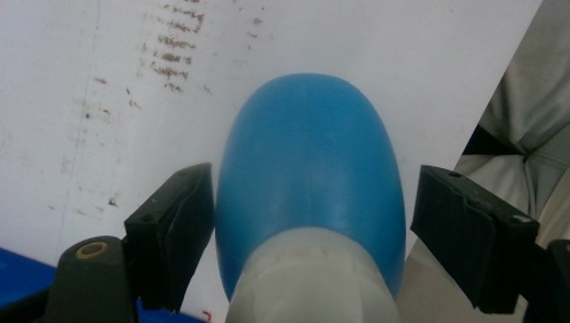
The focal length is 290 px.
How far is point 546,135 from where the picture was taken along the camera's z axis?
1.194ft

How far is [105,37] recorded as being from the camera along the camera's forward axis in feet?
0.727

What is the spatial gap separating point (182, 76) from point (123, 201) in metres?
0.121

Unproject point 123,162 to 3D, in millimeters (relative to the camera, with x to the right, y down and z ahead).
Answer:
(-137, 0, 245)

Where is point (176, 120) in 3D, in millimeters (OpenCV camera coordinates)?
(-87, -33, 234)

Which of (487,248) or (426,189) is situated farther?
(426,189)

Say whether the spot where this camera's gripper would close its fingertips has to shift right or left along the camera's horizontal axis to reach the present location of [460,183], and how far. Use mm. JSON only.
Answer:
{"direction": "right", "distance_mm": 42}

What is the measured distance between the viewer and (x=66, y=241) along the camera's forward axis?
0.265 m

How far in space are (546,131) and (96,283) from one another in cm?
47.6

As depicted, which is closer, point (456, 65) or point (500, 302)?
point (500, 302)

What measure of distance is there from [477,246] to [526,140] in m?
0.416

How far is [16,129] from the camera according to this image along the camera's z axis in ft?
0.798

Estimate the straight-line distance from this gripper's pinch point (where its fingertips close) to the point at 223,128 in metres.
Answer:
0.138

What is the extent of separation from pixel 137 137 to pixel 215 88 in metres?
0.078

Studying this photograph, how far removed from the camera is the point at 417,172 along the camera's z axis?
0.234 meters

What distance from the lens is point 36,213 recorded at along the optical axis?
26.1 cm

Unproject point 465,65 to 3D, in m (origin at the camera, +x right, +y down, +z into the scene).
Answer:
(0.133, -0.071, 0.214)

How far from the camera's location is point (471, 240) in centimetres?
7.6

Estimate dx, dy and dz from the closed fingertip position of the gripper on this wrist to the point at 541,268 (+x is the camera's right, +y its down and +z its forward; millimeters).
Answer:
(46, 16, -50)

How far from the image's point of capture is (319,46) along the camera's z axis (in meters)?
0.215

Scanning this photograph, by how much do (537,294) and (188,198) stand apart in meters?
0.086

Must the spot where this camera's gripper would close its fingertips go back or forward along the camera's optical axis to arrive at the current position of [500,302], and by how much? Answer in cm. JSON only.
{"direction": "back", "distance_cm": 4.2}

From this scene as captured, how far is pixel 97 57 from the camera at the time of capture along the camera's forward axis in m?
0.225

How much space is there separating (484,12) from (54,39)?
0.321m

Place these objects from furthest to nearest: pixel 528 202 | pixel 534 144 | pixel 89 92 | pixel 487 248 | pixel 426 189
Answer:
pixel 534 144
pixel 528 202
pixel 89 92
pixel 426 189
pixel 487 248

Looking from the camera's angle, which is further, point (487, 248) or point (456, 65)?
point (456, 65)

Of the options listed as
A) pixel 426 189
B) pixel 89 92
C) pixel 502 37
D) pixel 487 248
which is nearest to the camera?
pixel 487 248
